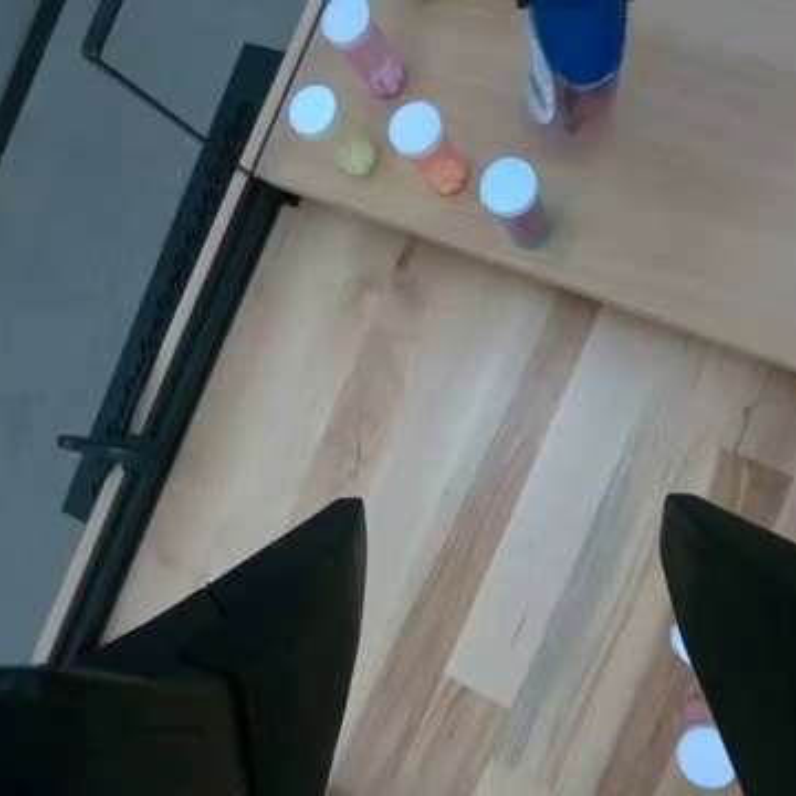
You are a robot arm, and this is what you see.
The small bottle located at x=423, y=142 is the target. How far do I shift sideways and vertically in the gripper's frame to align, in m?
left by 0.023 metres, then up by 0.057 metres
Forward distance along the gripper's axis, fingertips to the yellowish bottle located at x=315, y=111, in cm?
about 29.3 centimetres
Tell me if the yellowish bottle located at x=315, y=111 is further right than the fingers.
nope
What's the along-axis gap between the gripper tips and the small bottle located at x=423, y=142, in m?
about 0.269 metres
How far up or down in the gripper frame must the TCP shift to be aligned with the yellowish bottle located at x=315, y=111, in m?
up by 0.072 metres
